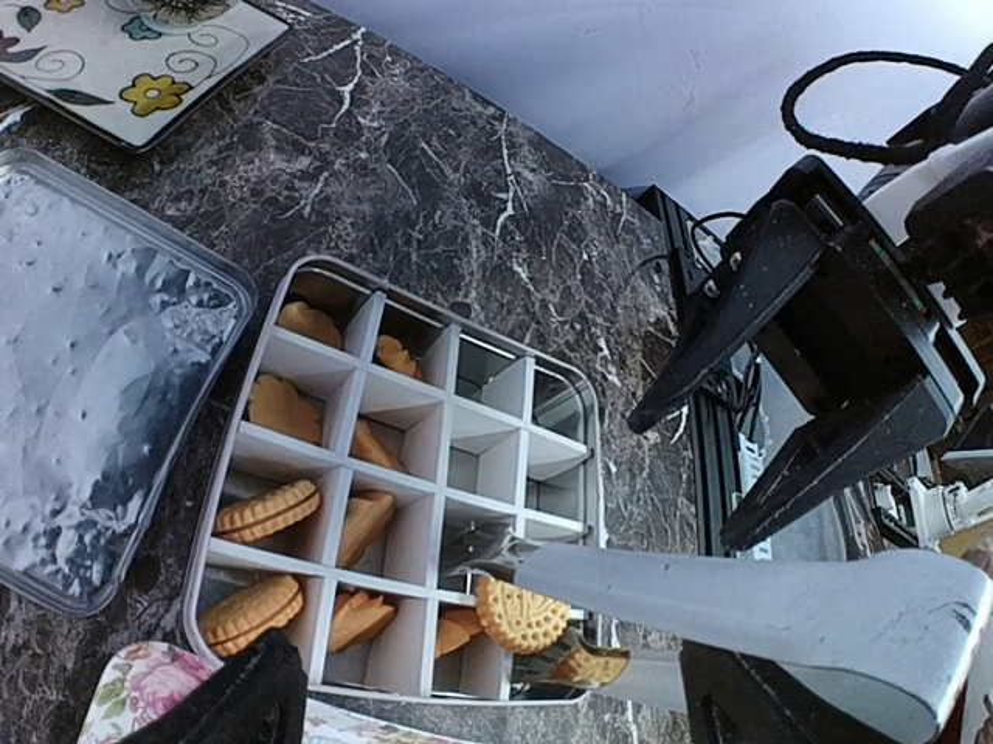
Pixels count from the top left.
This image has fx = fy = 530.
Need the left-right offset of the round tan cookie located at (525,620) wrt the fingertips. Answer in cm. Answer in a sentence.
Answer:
I need to move sideways to line up with the round tan cookie located at (525,620), and the move is 1.5 centimetres right.
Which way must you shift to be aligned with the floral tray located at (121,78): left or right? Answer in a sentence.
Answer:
To bring the tool in line with the floral tray located at (121,78), nudge it left.
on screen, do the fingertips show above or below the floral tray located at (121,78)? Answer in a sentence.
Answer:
The fingertips appear below the floral tray located at (121,78) in the camera image.
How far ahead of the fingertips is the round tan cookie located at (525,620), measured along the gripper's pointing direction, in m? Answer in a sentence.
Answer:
Looking down the gripper's axis, the fingertips are behind the round tan cookie located at (525,620) by 0.085 metres.
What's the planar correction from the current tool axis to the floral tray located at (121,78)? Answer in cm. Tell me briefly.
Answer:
Go 24.1 centimetres left and 16.1 centimetres up.
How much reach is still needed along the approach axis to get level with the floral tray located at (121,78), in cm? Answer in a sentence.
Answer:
In the pointing direction, the distance still to close between the jaws and the floral tray located at (121,78) is 24.8 centimetres.
